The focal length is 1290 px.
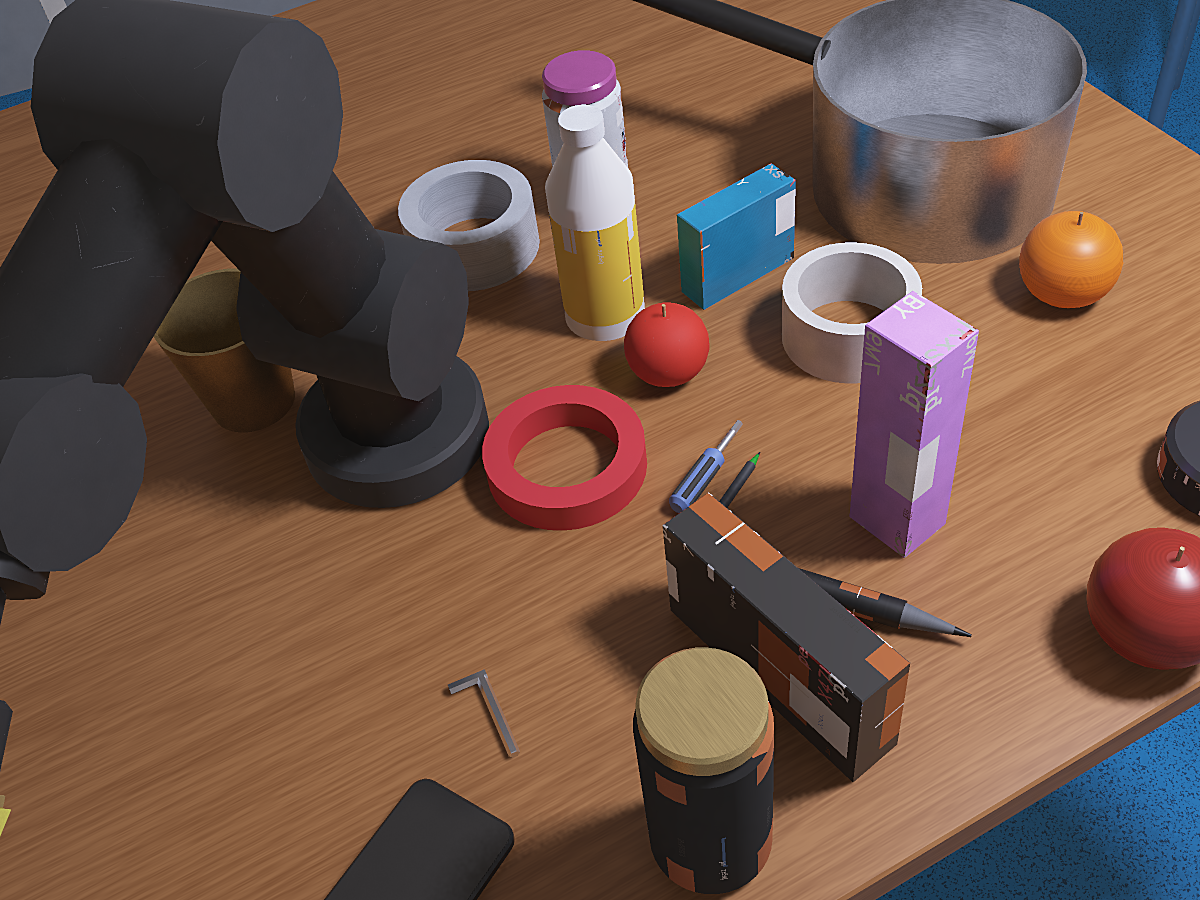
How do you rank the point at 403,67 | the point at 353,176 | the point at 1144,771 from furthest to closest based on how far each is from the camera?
the point at 1144,771 > the point at 403,67 > the point at 353,176

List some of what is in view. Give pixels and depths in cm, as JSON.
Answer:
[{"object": "box", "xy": [910, 420], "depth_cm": 73.1}, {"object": "hex key", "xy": [492, 707], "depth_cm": 77.0}]

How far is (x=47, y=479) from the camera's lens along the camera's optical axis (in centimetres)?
62.1

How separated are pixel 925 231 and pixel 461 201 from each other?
37.6cm

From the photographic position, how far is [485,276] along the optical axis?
101.8 cm

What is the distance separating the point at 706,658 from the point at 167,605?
41.0 centimetres

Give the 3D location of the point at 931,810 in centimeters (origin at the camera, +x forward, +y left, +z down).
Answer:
(70.8, -18.2, 19.8)

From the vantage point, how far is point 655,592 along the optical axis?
820 millimetres

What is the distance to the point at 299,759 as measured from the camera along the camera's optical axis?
2.513ft

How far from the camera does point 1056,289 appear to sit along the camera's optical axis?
3.014ft

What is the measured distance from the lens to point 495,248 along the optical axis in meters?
1.003

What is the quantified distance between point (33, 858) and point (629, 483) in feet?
1.381

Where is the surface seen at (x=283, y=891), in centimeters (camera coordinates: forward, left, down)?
(71.3, 17.5, 24.4)

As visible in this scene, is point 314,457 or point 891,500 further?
point 314,457

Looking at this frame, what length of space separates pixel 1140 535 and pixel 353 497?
497mm

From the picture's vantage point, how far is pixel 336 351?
2.596 feet

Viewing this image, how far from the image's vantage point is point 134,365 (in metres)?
0.663

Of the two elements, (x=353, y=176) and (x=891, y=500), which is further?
(x=353, y=176)
